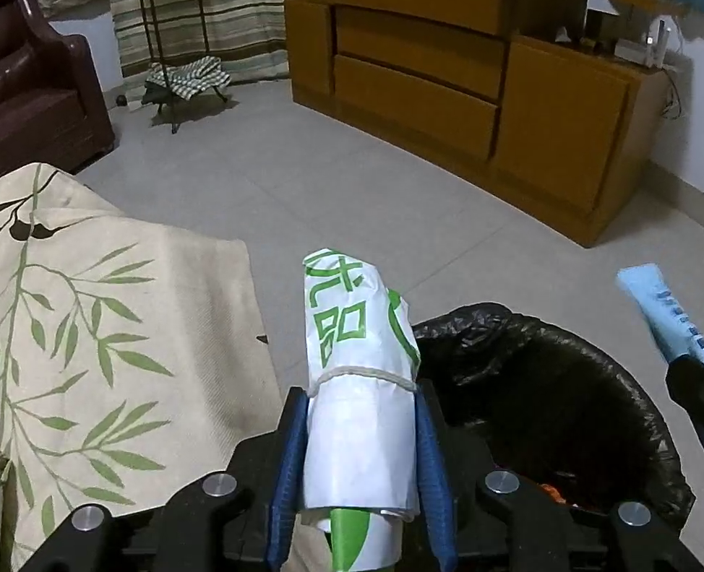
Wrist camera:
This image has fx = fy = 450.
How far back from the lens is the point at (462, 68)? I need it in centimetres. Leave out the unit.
108.5
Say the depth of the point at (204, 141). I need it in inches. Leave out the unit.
63.7
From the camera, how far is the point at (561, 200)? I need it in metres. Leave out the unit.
1.077
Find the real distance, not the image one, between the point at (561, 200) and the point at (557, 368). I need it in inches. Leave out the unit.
36.5
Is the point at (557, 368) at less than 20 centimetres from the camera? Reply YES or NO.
NO
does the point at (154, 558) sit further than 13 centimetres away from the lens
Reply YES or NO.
NO
